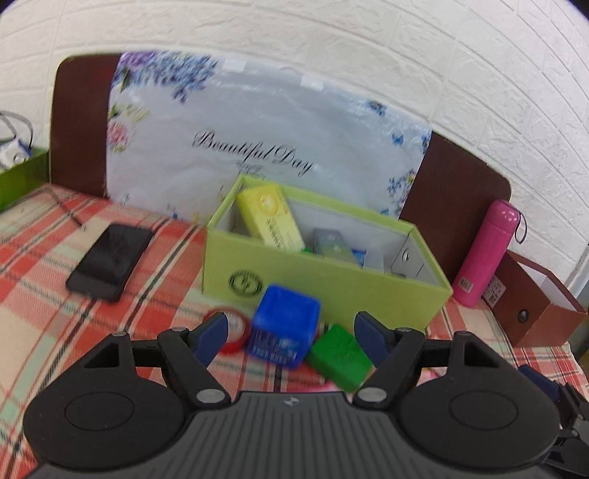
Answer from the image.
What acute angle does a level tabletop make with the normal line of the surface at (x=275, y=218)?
49°
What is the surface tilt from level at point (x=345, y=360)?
5°
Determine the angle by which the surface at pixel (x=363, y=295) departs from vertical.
2°
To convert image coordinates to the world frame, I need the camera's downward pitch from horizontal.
31°
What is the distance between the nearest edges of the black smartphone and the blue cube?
14 centimeters
